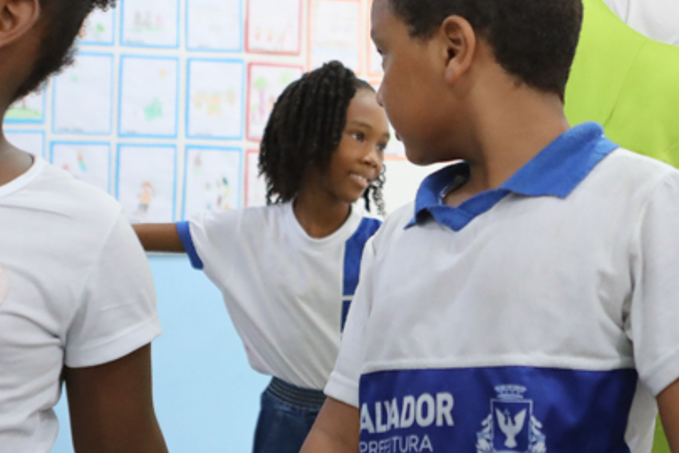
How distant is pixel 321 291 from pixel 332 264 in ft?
0.19

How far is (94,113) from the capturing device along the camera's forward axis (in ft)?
12.2

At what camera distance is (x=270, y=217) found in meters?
2.57

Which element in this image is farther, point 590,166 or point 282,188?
point 282,188

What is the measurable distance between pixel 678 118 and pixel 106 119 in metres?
2.71

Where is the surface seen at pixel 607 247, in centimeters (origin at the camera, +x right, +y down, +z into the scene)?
(21, 2, 94)

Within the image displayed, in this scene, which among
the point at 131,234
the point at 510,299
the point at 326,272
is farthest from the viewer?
the point at 326,272

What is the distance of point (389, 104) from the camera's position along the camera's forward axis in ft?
3.48

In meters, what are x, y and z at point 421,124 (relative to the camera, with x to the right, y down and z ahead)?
(0.07, -0.09, 1.05)

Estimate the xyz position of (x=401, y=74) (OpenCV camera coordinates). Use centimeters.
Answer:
(5, -13, 105)

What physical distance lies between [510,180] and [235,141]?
111 inches

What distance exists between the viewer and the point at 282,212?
2569 mm

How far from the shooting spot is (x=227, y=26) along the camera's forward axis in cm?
377

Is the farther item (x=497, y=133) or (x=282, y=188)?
(x=282, y=188)

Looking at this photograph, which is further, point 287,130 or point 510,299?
point 287,130

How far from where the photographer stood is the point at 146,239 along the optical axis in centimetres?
275

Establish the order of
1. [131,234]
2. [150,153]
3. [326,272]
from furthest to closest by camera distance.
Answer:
[150,153]
[326,272]
[131,234]

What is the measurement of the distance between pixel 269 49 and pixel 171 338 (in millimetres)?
917

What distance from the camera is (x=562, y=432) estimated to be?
926mm

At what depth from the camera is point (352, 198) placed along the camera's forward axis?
255cm

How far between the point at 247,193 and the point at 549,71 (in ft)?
8.98

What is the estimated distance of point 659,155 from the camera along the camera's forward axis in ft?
3.99

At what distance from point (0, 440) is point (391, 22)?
1.54 ft
